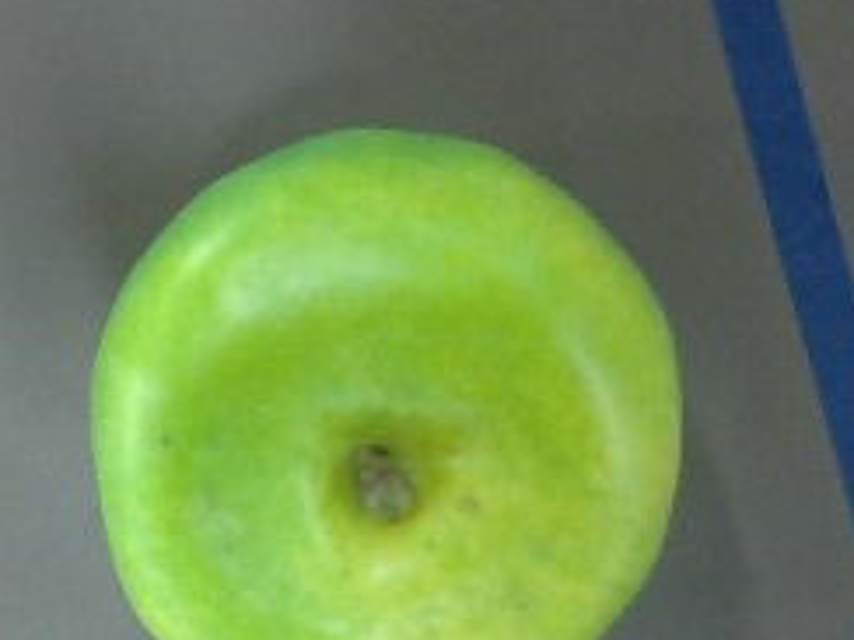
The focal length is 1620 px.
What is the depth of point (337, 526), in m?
0.200
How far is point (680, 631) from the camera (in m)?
0.265
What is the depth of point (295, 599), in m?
0.201
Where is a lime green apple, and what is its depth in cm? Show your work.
Location: (390, 382)
Edge pixels: (92, 428), (677, 428)
Span in pixels = 677 - 92 = 585 px
Physical span: about 7.3 cm
Depth = focal length * physical span / span in pixels = 1620 * 7.3 / 585 = 20.2 cm
